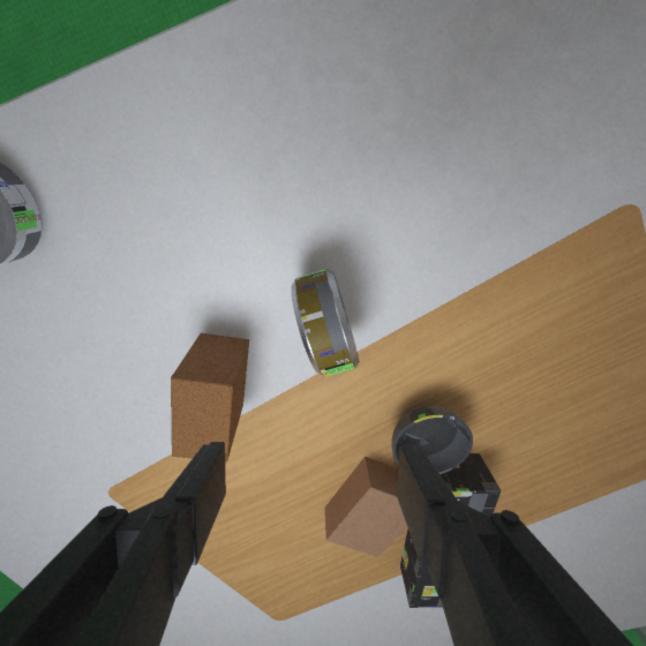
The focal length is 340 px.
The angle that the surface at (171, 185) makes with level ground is 0 degrees.
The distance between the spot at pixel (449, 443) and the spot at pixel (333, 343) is 22.3 centimetres.
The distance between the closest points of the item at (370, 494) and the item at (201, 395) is 15.7 centimetres.
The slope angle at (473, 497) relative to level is 1 degree.
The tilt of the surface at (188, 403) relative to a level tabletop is 0 degrees.
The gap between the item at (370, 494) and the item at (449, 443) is 3.2 centimetres.
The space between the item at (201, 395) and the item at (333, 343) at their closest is 6.3 centimetres.
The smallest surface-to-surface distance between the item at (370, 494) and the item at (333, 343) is 15.7 centimetres.
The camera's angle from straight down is 25 degrees.
